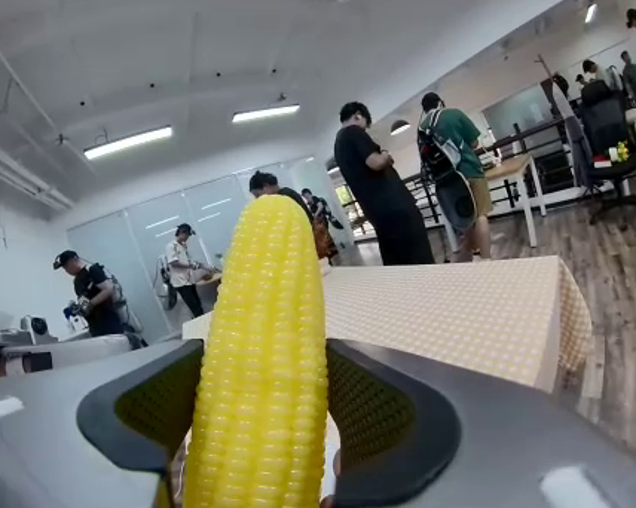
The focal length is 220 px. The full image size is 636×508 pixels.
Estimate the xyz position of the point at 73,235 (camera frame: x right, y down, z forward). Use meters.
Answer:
(-3.718, -0.173, 2.187)

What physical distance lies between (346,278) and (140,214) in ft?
11.675

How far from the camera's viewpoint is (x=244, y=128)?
386.8 cm

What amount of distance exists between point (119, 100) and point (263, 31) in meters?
2.271

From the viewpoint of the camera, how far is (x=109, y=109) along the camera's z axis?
178.5 cm

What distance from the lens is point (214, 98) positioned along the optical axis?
272.6 cm

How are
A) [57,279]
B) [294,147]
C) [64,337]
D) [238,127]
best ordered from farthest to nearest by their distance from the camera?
1. [294,147]
2. [238,127]
3. [57,279]
4. [64,337]

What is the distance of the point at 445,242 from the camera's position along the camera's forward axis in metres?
2.976

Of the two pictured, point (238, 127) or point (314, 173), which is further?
point (314, 173)

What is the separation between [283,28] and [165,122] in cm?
239.4

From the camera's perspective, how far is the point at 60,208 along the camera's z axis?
76.06 inches

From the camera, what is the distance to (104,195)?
247.2cm

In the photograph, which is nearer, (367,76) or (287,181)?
(367,76)

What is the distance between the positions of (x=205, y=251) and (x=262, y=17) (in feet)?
11.927

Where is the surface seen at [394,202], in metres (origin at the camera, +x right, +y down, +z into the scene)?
(0.503, -0.321, 1.447)

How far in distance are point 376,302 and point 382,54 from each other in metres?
3.956

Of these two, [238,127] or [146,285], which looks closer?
[146,285]

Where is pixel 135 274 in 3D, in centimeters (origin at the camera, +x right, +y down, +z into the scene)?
(-278.7, 39.5, 278.0)

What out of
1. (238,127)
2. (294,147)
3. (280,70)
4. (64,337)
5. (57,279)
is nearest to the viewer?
(64,337)

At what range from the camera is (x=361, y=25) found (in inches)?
103.80

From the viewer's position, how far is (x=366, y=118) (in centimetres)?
155.4

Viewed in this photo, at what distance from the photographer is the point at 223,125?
3.618 m

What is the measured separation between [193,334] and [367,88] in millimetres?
4263
